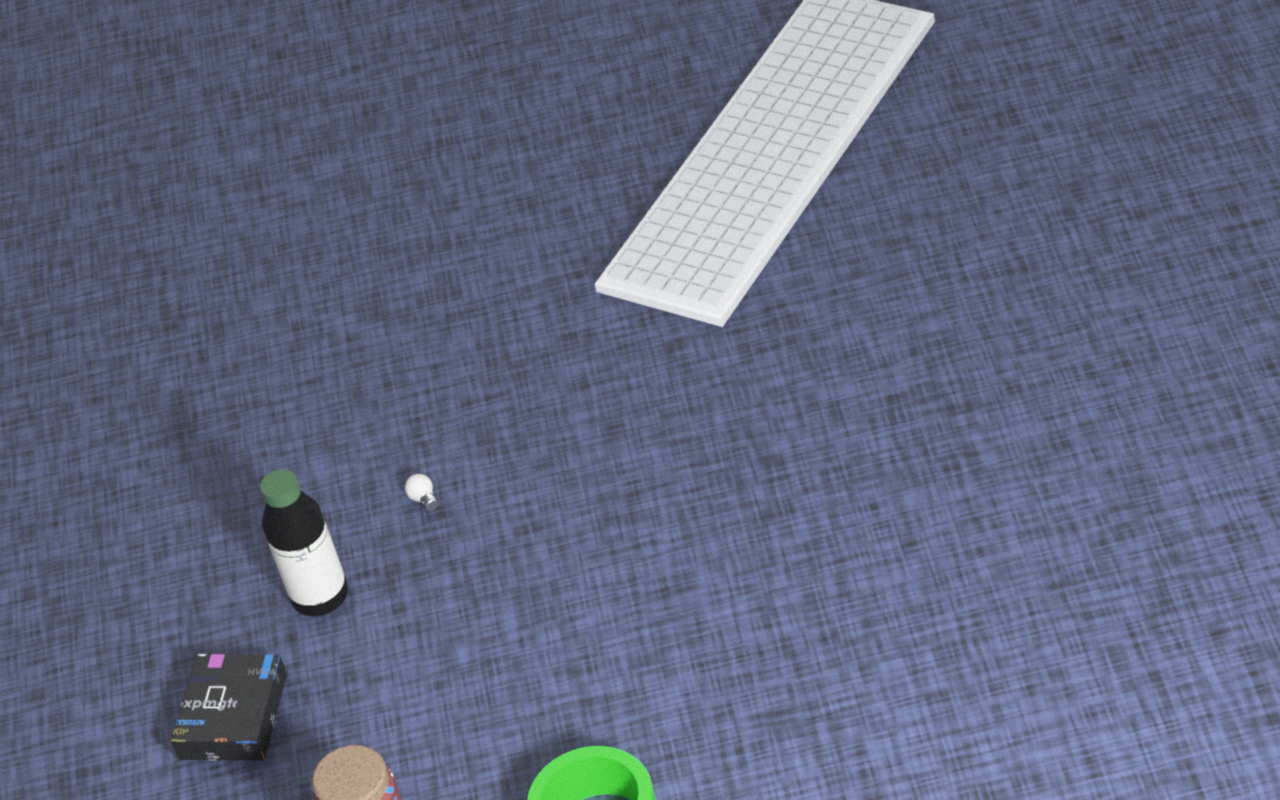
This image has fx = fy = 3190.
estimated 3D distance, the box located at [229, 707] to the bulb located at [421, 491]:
0.26 m
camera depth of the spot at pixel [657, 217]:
2.91 m
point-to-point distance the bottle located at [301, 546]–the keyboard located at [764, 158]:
0.62 m
